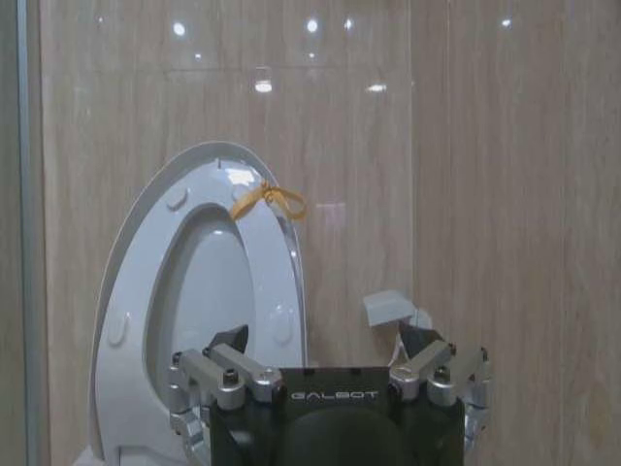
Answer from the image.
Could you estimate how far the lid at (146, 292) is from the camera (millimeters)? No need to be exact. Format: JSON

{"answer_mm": 585}

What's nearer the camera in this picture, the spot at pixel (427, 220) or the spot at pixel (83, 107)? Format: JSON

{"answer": "spot at pixel (427, 220)"}

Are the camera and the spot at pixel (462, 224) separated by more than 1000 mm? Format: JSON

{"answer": false}

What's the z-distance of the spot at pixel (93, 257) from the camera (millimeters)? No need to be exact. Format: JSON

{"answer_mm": 899}

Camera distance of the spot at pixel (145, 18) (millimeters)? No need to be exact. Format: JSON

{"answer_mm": 904}

